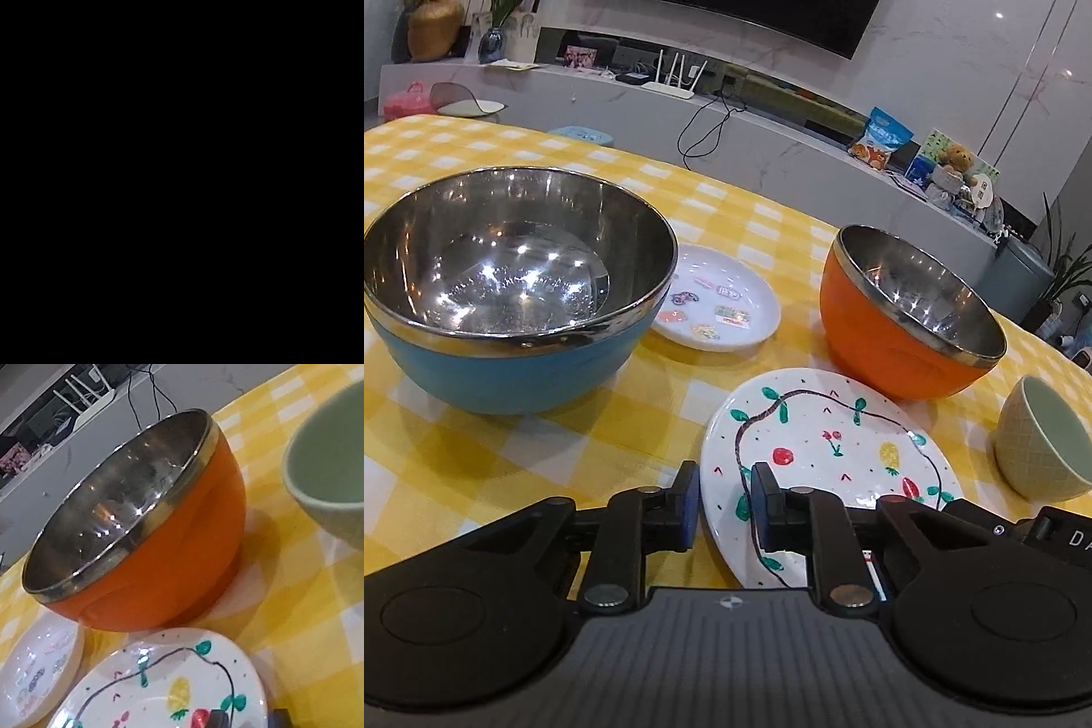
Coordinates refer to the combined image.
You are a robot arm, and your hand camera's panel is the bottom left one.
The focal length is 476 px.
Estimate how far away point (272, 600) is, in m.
0.212
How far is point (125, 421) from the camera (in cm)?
146.1
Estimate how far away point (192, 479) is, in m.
0.181
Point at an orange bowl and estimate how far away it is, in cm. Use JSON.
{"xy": [157, 538], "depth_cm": 17.8}
